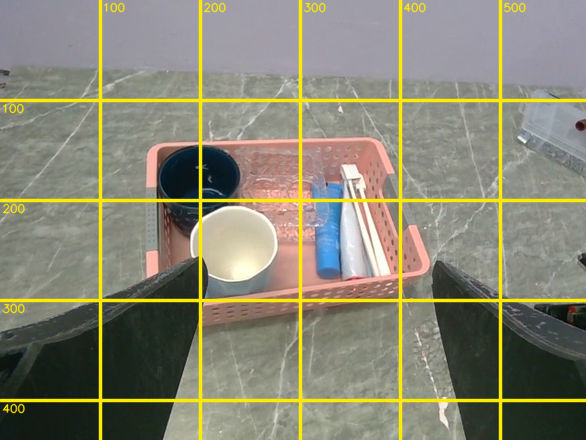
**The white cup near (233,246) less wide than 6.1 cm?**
No.

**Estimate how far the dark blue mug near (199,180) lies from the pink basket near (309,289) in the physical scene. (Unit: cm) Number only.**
20.3

